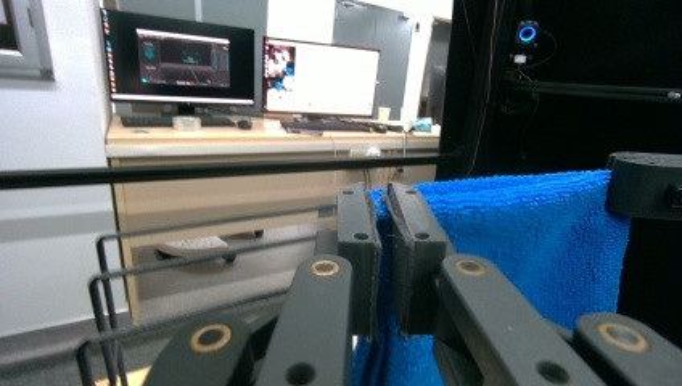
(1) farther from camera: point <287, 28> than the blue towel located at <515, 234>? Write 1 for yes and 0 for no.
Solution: 1
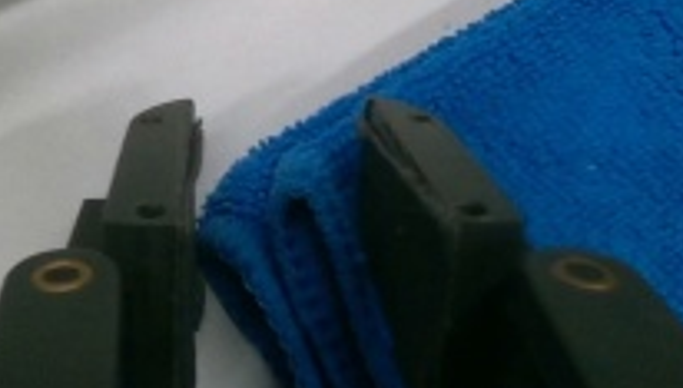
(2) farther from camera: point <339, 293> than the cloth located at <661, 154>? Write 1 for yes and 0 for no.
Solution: 0
